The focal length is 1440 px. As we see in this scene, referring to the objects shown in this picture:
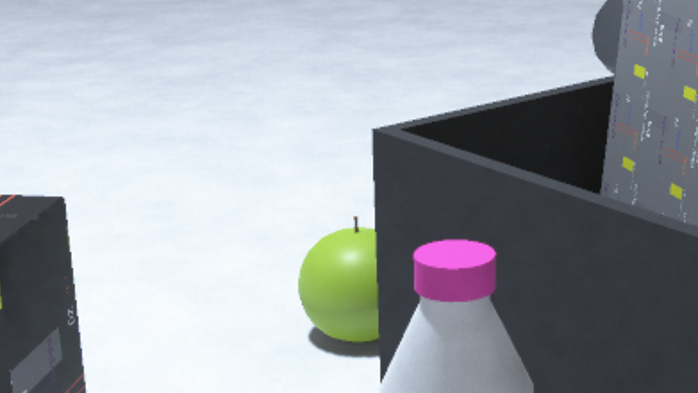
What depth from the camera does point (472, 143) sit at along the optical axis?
752 mm

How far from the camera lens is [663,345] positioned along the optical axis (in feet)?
1.92

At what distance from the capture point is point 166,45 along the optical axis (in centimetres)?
175.1

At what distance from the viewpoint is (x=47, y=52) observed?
5.675 ft

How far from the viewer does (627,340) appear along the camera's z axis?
23.66 inches

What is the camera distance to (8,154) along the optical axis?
1.32 meters
